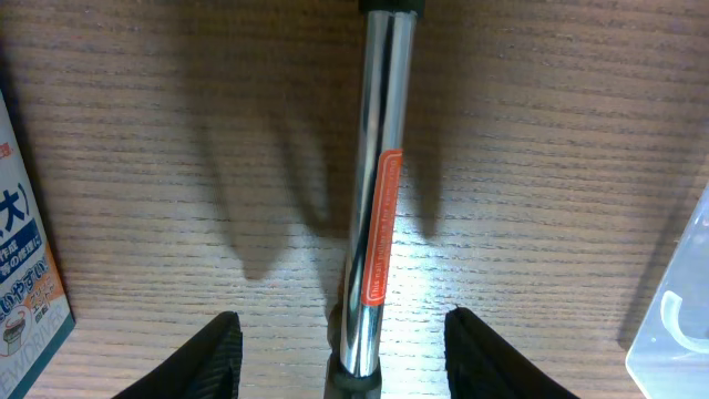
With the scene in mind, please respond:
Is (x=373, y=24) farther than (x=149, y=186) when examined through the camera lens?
No

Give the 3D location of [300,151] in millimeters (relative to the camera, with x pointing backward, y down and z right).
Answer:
(-96, -13, -15)

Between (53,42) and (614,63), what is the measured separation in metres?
0.135

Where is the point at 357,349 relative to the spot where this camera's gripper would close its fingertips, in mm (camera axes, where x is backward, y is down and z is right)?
(11, 1, 1)

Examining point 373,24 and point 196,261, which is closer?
point 373,24

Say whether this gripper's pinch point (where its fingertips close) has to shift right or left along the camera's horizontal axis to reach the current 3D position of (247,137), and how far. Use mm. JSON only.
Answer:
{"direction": "left", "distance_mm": 28}

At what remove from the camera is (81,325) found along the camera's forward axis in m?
0.120

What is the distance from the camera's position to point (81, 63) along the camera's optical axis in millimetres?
85

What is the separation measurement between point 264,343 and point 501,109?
0.108 meters

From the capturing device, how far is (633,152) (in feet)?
0.330

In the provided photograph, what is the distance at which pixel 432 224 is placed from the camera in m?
0.108

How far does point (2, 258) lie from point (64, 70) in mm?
47

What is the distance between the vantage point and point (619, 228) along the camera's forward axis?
112mm

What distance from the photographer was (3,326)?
0.087 meters

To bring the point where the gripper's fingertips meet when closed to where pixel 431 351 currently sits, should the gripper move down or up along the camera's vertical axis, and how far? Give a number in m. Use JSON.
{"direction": "down", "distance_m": 0.023}

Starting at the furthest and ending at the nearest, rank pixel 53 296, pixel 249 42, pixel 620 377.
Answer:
pixel 620 377 → pixel 53 296 → pixel 249 42

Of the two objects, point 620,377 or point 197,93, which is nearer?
point 197,93

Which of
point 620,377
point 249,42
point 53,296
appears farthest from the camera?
point 620,377

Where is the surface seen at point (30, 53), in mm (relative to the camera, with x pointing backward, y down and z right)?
(-83, -34, -76)

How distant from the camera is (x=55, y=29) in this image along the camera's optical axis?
81mm

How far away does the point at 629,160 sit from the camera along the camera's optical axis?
0.102 metres

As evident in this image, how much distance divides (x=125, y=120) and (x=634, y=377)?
0.192 meters

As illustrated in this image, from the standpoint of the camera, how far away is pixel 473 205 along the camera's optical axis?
0.106 m

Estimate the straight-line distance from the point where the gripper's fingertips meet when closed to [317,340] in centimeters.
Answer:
3.9

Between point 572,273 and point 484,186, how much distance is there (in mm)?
48

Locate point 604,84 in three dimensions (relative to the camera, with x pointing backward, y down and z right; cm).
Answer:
(-9.2, -3.0, 6.4)

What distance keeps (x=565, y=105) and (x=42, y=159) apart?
0.455ft
